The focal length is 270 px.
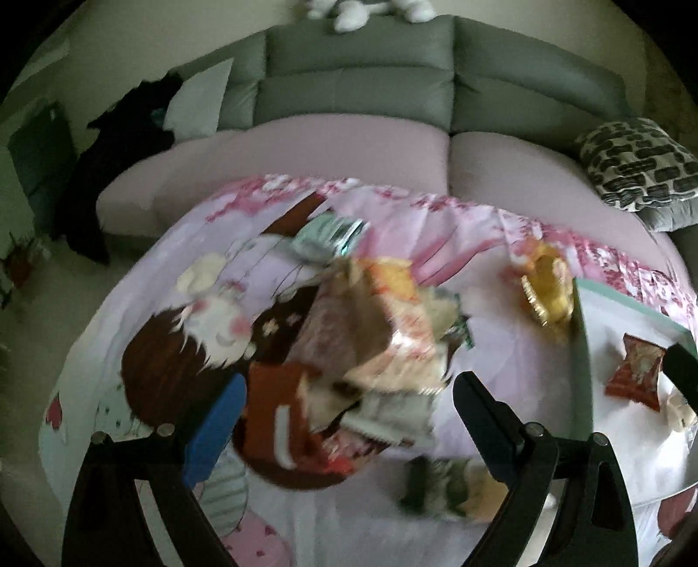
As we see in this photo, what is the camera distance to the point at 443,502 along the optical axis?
0.371 ft

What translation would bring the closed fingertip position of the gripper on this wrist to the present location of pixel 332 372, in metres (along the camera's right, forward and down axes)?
(-0.010, 0.051, 0.016)

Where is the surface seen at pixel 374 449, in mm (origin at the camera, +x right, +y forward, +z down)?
(18, 160, 101)

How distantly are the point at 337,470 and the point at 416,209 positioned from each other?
302 millimetres

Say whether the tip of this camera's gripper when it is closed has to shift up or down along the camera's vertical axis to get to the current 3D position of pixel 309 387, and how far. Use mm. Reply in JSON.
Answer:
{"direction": "down", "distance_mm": 31}

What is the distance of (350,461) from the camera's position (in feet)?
0.506

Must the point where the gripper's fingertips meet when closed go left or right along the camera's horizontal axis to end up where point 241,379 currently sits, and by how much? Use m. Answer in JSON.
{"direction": "left", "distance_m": 0.045}

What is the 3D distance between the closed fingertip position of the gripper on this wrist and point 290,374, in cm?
5.8

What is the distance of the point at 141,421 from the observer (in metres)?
0.159

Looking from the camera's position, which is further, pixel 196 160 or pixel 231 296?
pixel 196 160

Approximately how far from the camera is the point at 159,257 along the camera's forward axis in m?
0.296

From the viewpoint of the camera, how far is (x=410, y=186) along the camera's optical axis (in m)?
0.420

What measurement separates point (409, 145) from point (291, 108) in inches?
22.69

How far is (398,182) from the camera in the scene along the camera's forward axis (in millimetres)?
425

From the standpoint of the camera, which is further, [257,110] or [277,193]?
[257,110]

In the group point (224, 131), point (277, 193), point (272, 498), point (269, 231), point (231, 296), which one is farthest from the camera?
point (224, 131)

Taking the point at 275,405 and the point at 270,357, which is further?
the point at 270,357

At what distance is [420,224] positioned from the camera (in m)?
0.304

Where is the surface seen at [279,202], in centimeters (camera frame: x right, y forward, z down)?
(-9.6, 35.2, -13.8)

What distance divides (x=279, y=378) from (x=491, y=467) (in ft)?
0.458

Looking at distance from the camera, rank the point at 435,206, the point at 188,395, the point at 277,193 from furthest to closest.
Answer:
the point at 277,193 → the point at 435,206 → the point at 188,395

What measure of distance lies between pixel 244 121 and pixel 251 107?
0.230ft

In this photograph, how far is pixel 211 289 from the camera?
0.249 meters

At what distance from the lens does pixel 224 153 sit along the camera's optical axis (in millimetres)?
603

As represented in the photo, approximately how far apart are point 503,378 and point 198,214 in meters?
0.443

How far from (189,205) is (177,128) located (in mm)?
681

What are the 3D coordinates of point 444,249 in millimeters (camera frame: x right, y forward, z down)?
(106, 277, -55)
